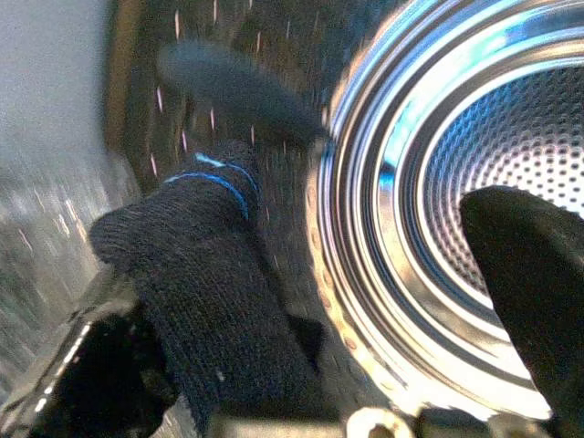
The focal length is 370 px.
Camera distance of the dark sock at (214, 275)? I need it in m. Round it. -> The dark sock at (214, 275) sits about 0.06 m away.
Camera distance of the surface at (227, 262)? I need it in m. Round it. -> The surface at (227, 262) sits about 0.06 m away.
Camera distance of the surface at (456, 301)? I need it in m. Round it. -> The surface at (456, 301) sits about 0.50 m away.
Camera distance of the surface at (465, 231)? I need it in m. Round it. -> The surface at (465, 231) sits about 0.10 m away.
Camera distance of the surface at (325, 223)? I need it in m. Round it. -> The surface at (325, 223) sits about 0.53 m away.
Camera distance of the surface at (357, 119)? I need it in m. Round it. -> The surface at (357, 119) sits about 0.52 m away.
